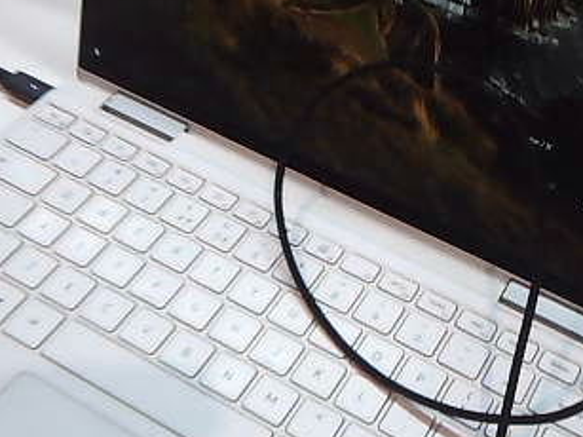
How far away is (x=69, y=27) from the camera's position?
46.6cm

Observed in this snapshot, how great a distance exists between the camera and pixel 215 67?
391 millimetres

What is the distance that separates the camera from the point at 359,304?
13.53 inches

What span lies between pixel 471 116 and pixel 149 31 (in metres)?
0.156

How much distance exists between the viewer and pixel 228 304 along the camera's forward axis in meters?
0.346

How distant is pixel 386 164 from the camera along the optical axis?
36.4 centimetres

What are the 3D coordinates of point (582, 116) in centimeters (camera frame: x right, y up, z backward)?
(10.7, 3.8, -31.3)

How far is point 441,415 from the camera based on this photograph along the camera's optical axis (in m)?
0.313

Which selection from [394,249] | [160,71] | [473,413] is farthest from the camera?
[160,71]

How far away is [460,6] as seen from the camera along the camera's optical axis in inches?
12.70

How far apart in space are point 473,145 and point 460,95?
0.067 feet

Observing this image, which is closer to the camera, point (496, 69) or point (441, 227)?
point (496, 69)

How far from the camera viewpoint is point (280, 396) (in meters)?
0.319

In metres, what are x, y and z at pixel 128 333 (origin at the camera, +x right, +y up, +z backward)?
(-0.062, -0.044, -0.338)

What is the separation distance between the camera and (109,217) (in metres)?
0.375

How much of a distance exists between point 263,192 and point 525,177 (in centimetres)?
11.5

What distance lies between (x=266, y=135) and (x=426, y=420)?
14.9cm

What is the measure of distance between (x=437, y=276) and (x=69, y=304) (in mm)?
147

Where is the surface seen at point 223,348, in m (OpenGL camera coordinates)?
(-0.026, -0.050, -0.334)

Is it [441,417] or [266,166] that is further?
[266,166]

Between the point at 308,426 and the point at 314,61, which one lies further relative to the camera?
the point at 314,61

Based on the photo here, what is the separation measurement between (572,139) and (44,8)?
29.3cm

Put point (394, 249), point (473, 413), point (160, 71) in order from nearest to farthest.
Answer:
point (473, 413)
point (394, 249)
point (160, 71)
